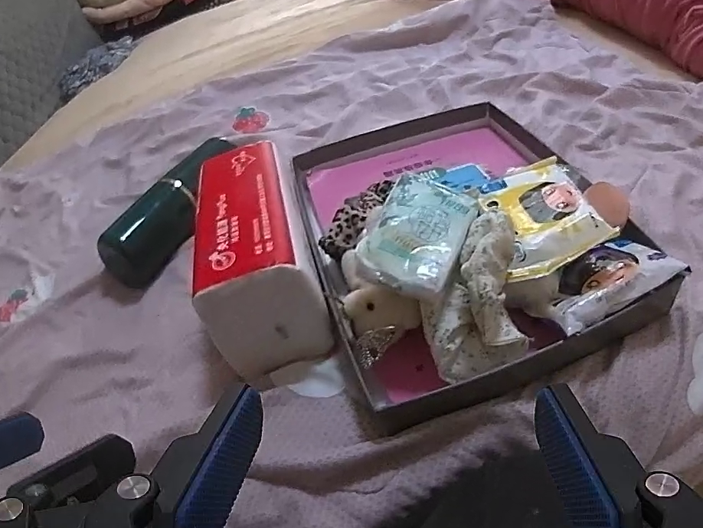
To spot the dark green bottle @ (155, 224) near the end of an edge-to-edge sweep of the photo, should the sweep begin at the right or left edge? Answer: right
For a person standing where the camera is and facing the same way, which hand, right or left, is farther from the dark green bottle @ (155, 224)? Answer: right
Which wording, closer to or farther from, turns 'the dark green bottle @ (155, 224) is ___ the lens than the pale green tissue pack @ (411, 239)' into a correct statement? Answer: farther from
